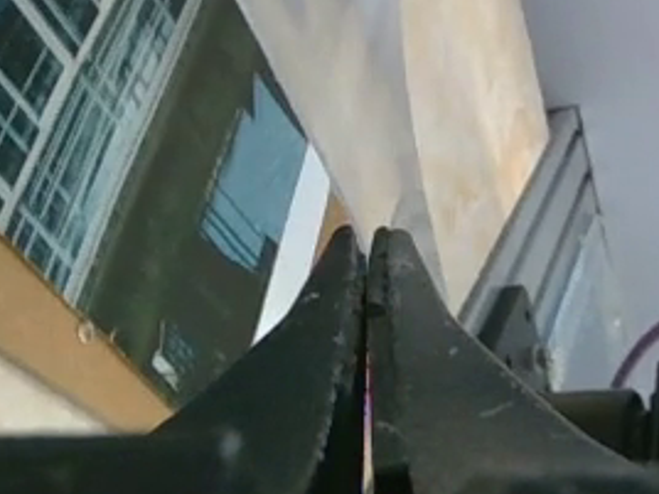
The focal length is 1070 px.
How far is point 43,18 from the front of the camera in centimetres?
21.5

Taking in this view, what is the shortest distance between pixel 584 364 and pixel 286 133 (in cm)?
34.6

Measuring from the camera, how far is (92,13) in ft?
0.753

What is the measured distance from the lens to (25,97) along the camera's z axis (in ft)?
0.688

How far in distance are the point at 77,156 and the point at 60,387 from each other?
0.154 feet

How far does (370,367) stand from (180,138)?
16.8 centimetres

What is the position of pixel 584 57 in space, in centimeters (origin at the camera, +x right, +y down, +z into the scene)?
(15.8, -11.8, 64.5)

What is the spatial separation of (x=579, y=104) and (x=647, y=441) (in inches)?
13.14

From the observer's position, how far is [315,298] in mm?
116

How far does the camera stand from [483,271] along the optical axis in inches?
18.91

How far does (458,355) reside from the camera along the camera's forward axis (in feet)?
0.328

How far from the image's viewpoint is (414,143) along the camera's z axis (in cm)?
41.1

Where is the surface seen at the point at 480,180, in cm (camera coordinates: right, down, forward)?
(6.9, -3.1, 48.3)

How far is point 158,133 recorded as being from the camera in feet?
0.819

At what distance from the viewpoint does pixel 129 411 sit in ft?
0.767

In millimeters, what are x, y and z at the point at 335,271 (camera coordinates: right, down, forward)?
(1, 3, 126)

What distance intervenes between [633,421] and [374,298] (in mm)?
292
